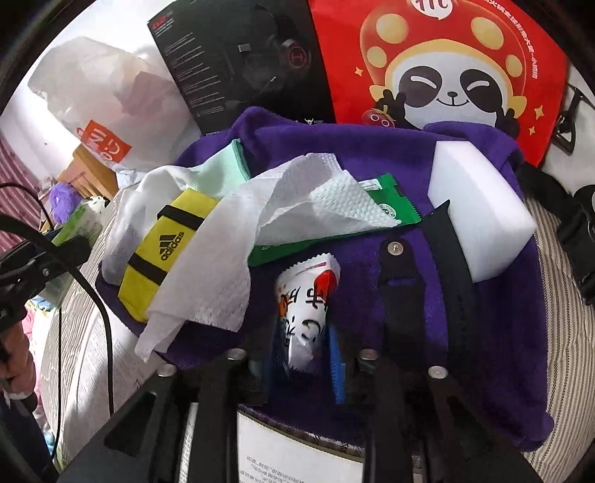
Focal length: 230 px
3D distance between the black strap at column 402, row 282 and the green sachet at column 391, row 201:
62 mm.
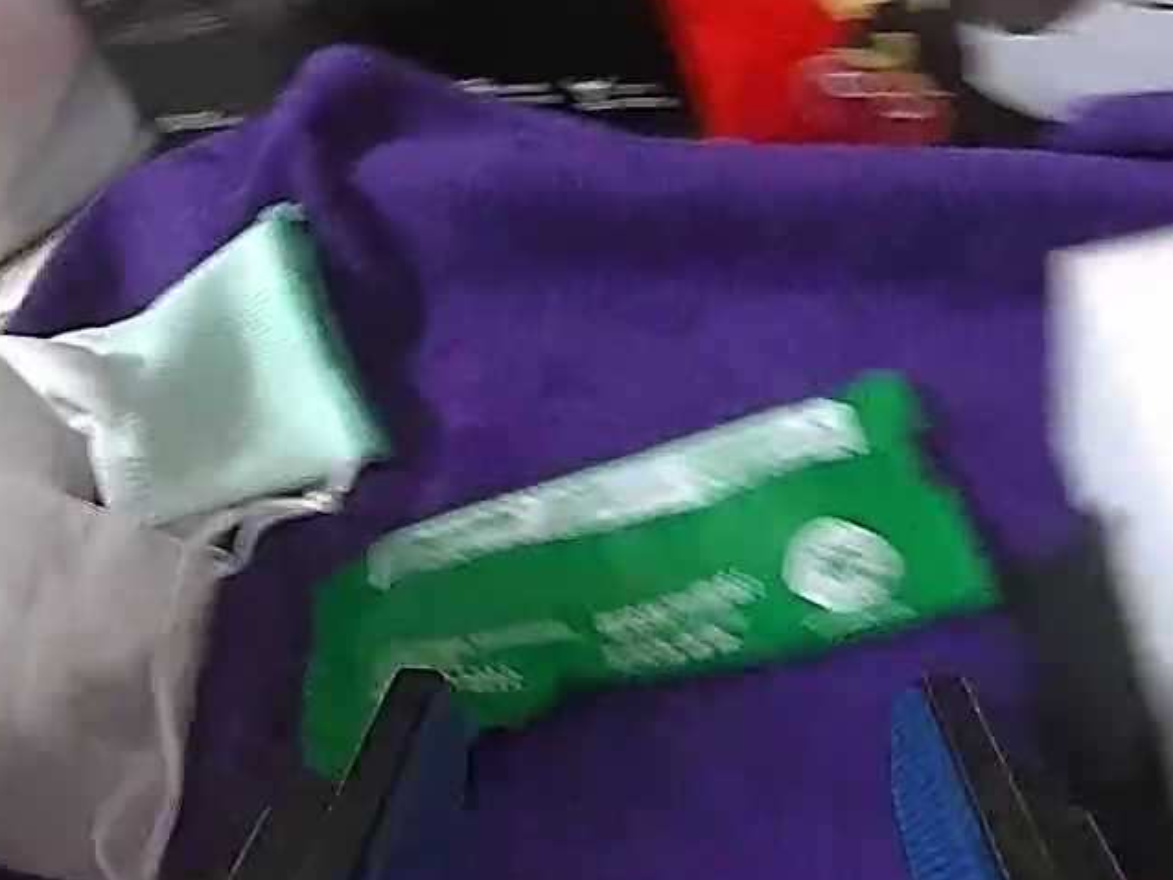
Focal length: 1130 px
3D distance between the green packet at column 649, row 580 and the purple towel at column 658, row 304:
68 mm.
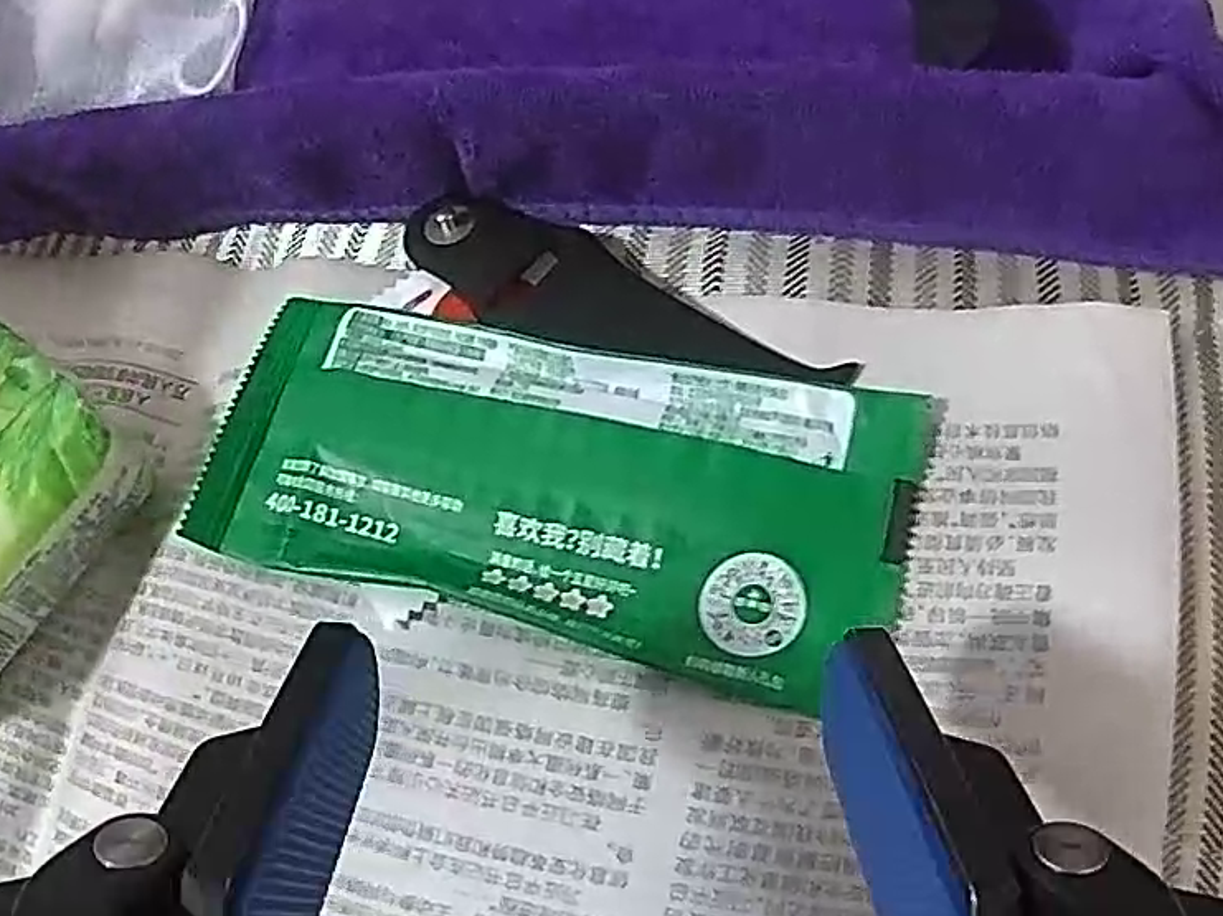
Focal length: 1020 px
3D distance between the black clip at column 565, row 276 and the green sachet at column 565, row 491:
45 mm.
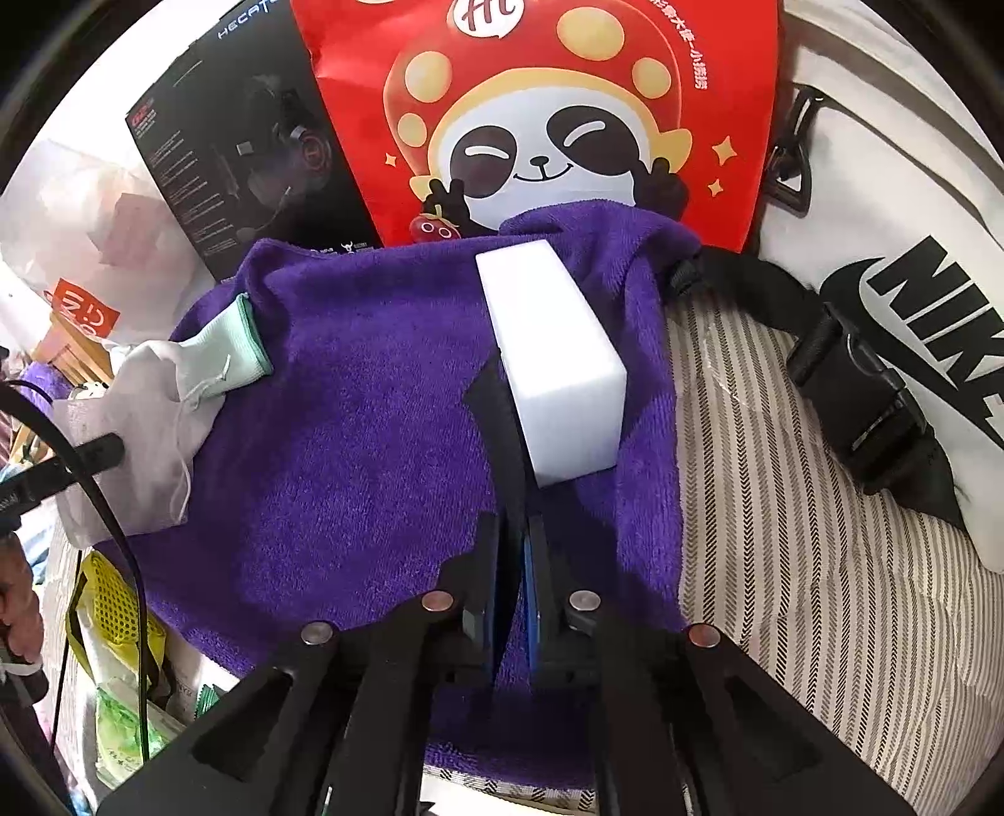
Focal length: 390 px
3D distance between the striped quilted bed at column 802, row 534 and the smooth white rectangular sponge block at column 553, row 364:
120 mm.
